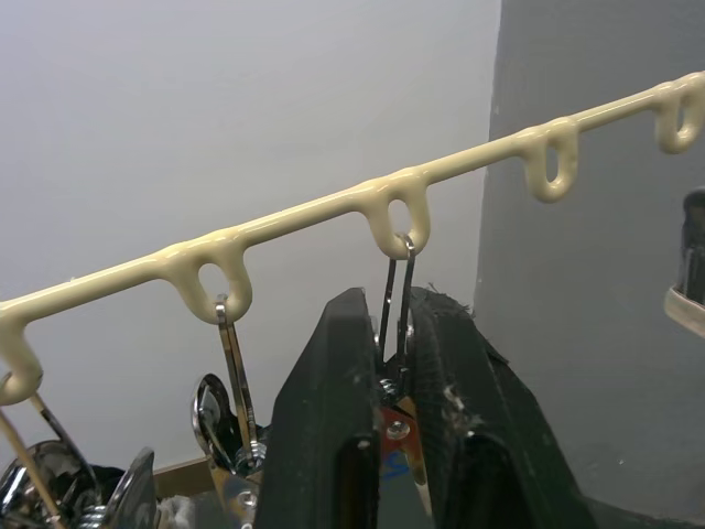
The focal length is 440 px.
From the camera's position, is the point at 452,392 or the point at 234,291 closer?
the point at 452,392

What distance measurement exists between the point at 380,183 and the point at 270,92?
0.691 metres

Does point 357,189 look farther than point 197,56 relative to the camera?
No

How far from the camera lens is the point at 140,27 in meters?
0.633

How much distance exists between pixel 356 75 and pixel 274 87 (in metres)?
0.146

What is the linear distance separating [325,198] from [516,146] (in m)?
0.051

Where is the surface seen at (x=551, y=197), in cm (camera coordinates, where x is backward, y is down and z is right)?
(-12.5, -1.8, 5.8)

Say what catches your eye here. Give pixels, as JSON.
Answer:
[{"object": "metal clip", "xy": [398, 274]}]

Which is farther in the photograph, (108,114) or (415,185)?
(108,114)

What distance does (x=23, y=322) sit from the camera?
96mm

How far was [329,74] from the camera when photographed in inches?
29.35

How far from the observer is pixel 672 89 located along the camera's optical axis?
118 mm

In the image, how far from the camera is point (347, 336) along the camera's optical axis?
0.250ft

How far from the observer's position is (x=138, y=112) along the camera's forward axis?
26.40 inches

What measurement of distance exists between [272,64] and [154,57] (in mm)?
179

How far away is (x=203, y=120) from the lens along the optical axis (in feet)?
2.318

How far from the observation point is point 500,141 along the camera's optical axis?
4.35 inches

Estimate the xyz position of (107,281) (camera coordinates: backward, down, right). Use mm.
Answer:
(-96, 5, -54)
